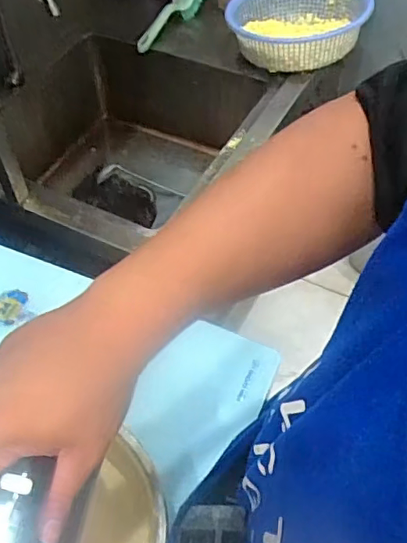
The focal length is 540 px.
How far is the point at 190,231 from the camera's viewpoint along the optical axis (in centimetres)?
34.7

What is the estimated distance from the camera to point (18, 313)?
72.0 centimetres

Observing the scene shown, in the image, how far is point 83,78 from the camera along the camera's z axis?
1314mm

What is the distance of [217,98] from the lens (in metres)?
1.19

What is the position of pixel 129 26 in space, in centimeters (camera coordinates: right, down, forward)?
(-18.6, -61.0, 136.1)

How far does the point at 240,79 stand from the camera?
115.1cm

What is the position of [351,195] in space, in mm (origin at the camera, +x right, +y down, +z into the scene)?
(98, -50, 365)

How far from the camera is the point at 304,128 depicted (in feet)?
1.20

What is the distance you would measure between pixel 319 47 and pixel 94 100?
57.3 cm

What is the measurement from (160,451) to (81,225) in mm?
471

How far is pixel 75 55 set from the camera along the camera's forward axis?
4.123ft

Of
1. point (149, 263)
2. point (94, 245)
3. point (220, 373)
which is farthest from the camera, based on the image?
point (94, 245)

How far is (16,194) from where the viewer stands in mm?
961

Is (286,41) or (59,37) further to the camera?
(59,37)

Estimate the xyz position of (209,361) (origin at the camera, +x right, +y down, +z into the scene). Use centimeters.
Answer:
(0.8, 11.2, 66.7)

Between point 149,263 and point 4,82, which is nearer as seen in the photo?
point 149,263

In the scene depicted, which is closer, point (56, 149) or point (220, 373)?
point (220, 373)

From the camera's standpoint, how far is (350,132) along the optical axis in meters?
0.36

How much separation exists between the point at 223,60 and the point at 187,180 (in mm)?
297

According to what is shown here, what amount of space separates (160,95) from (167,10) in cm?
18.8

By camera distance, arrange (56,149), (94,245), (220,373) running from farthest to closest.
(56,149) > (94,245) > (220,373)

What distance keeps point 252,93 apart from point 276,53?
89mm

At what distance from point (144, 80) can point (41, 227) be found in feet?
1.88
